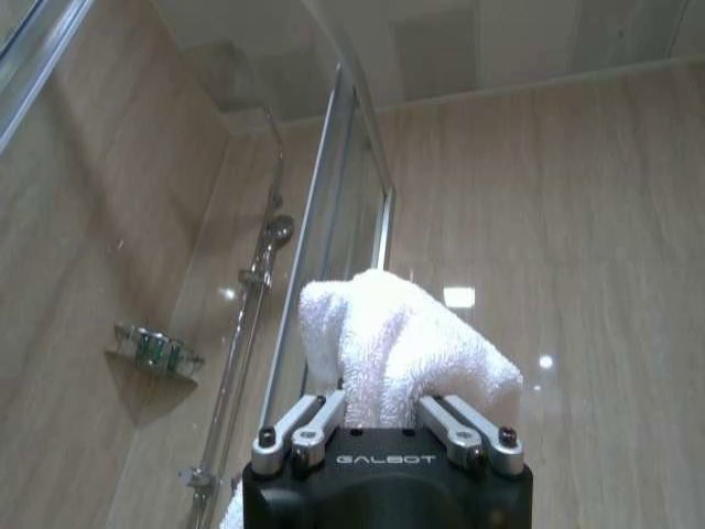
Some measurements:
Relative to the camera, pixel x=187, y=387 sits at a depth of 1234 mm.
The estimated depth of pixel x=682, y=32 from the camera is 1049 mm.
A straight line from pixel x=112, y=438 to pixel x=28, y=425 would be 245 mm long.
